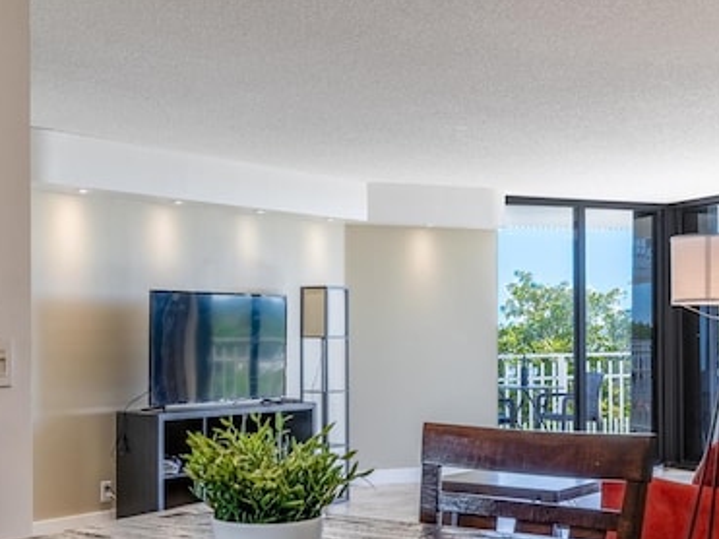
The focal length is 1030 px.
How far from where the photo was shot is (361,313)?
820cm

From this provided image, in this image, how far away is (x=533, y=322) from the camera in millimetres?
8826

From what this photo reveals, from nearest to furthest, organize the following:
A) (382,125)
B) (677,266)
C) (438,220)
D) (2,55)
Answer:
(2,55) → (677,266) → (382,125) → (438,220)

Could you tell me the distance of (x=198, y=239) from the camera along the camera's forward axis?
698 cm

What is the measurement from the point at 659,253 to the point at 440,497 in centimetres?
740

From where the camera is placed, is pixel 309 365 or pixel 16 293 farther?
pixel 309 365

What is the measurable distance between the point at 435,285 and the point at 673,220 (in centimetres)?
226

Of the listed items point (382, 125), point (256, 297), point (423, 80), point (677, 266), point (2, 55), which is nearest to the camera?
point (2, 55)

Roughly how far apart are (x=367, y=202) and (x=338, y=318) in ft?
3.20

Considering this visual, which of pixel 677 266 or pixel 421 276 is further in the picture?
pixel 421 276

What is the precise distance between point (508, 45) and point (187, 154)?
3.00 m

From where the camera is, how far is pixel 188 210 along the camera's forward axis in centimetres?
693

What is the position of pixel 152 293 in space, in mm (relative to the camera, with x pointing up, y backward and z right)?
(-151, -6357, -1285)

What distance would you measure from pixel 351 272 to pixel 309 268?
1.73 ft

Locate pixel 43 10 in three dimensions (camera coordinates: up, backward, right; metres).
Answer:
(0.92, -3.69, -1.13)

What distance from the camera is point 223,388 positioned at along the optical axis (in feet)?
22.1

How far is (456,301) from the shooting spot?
8.49 meters

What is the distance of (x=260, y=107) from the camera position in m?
5.26

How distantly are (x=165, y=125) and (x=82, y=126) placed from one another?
0.49 meters

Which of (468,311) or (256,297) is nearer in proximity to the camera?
(256,297)

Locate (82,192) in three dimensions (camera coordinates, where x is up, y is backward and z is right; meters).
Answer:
(0.46, -6.20, -1.67)

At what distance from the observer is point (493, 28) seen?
3.91 metres

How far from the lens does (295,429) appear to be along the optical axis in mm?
7138
